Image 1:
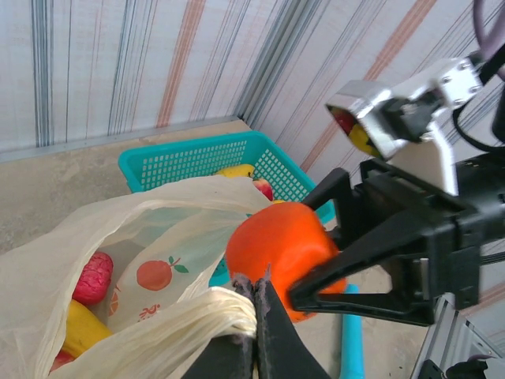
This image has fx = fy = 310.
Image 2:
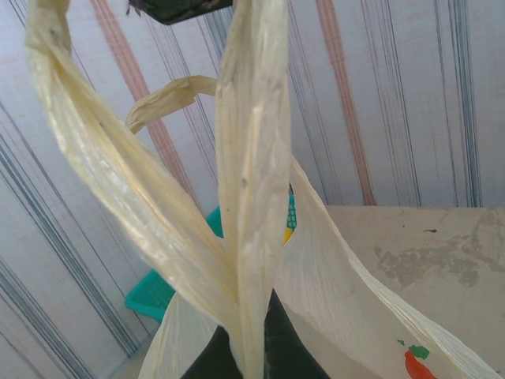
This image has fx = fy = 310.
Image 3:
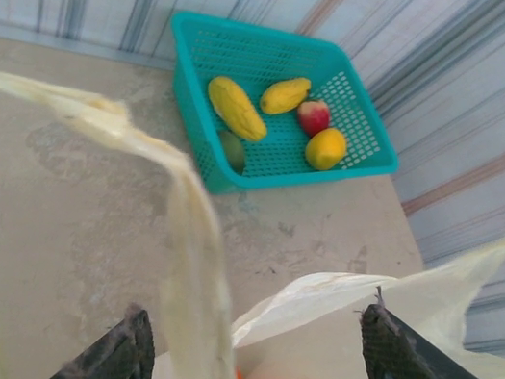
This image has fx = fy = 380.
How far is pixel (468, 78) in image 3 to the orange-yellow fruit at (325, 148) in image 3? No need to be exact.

About 13 in

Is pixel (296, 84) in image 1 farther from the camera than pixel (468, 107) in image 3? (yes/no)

Yes

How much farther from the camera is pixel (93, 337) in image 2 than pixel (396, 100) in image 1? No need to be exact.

15 in

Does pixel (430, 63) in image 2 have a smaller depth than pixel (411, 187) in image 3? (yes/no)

Yes

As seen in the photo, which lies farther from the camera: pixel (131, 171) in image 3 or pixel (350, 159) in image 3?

Pixel (350, 159) in image 3

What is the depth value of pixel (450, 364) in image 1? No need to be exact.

About 24 in

